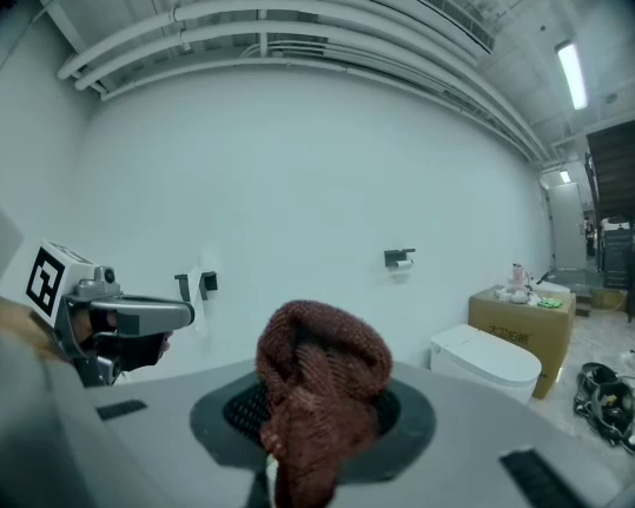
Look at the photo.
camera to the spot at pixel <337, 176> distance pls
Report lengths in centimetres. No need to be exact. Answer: Roughly 100 centimetres.
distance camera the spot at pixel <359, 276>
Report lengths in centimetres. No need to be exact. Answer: Roughly 100 centimetres.
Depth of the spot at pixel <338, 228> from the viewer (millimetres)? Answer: Roughly 985 millimetres.
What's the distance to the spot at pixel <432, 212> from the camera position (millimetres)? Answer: Roughly 1162 millimetres.
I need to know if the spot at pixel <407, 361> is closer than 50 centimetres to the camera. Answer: No.
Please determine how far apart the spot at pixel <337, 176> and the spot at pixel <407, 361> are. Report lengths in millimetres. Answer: Roughly 1330 millimetres.
